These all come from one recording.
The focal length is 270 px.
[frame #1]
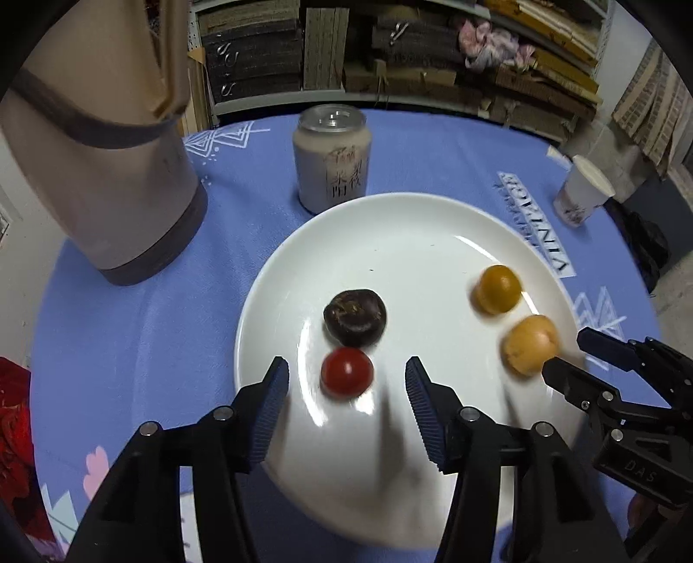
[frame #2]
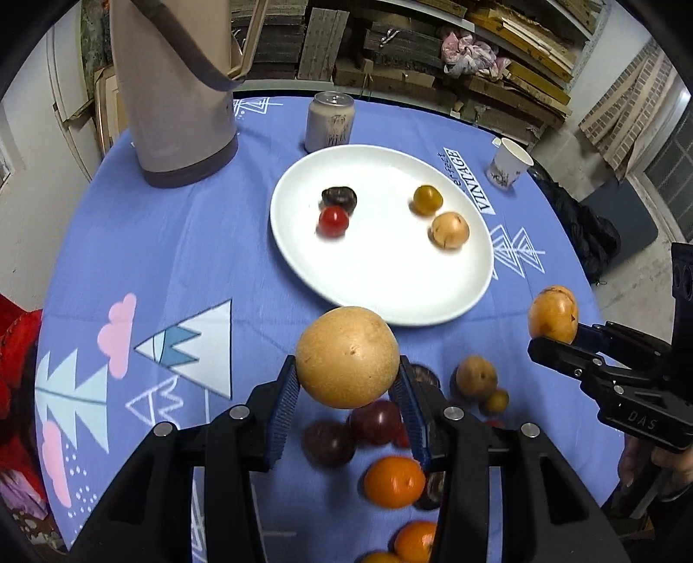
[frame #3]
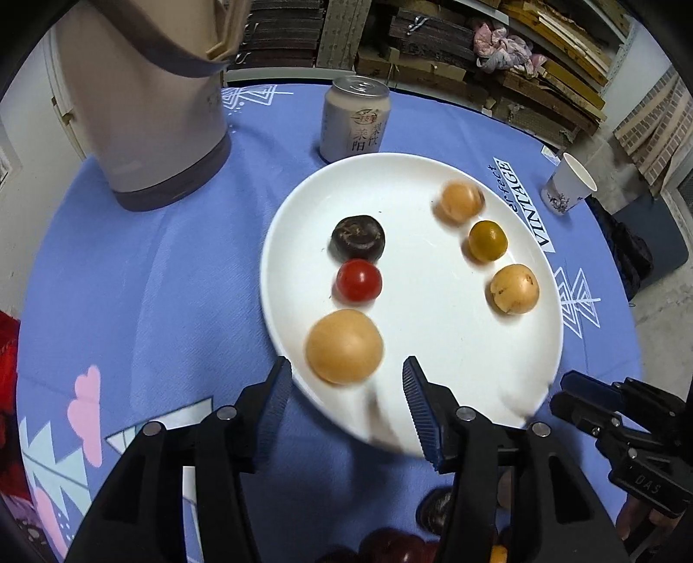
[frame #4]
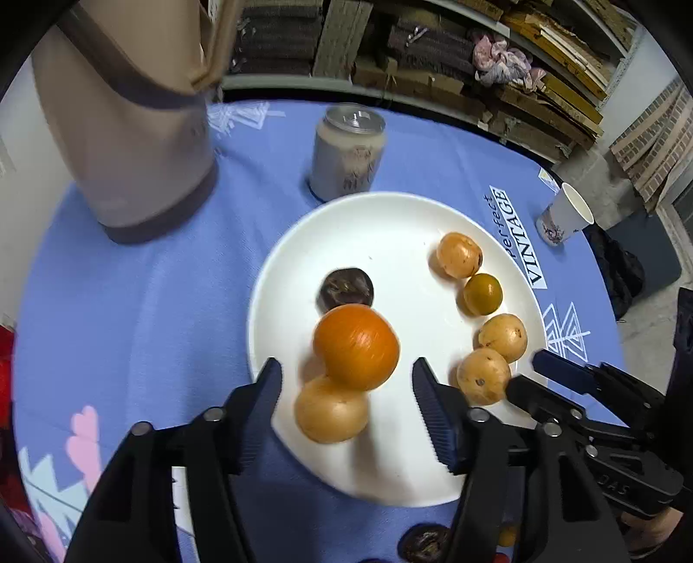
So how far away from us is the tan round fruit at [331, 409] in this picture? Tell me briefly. 14.2 cm from the camera.
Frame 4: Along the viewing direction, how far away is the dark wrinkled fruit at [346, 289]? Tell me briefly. It's 18.7 cm away.
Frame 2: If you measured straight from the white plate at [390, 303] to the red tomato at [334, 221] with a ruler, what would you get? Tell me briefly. It comes to 9.8 cm.
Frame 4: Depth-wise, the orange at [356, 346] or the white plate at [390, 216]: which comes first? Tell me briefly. The orange, it seems.
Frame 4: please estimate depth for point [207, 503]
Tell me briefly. Looks like 3.9 cm.
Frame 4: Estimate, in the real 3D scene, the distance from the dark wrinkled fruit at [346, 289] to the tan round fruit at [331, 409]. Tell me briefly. It's about 8.3 cm.
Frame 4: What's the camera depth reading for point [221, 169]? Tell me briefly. I'd estimate 25.5 cm.
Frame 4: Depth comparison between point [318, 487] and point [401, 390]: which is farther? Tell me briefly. I'd go with point [401, 390].
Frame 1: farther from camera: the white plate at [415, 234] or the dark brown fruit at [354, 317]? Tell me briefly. My answer is the white plate.
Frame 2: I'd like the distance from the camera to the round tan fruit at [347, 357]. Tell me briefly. 9.8 cm, roughly.
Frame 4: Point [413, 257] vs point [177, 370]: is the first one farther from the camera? yes
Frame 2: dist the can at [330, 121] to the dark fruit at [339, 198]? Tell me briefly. Approximately 12.1 cm.
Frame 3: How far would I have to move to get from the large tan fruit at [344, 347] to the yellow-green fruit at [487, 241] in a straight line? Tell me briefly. Roughly 15.3 cm in a straight line.
